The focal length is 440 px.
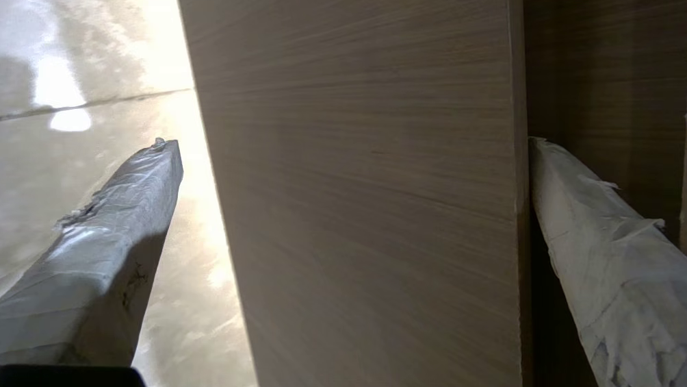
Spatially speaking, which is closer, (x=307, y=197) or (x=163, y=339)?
(x=307, y=197)

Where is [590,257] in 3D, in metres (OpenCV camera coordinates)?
(0.047, 0.012, 0.087)

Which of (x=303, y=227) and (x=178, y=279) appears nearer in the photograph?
(x=303, y=227)

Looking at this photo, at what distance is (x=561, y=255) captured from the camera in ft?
0.32

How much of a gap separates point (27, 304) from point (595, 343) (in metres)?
0.10

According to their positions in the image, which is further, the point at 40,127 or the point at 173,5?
the point at 173,5

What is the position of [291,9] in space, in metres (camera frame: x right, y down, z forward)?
(-0.021, -0.072, 0.170)

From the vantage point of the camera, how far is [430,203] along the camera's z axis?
0.440 feet

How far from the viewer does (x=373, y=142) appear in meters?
0.15

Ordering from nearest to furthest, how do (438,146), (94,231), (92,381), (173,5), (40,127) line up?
1. (92,381)
2. (94,231)
3. (438,146)
4. (40,127)
5. (173,5)

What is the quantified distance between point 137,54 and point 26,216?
0.21 metres

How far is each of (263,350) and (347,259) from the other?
0.19m

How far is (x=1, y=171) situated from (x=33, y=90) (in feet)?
0.29

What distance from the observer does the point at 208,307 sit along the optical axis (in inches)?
22.42

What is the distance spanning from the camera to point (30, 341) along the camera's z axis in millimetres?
63

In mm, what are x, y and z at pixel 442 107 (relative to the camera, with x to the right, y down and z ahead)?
(26, -23, 119)

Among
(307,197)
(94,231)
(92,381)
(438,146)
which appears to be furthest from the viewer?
(307,197)

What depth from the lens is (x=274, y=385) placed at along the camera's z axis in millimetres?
339

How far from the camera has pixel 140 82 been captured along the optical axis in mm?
483

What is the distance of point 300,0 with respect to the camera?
6.44 inches

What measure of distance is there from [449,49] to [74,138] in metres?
0.47

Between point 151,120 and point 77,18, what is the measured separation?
0.421 ft

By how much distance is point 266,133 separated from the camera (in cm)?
22.3
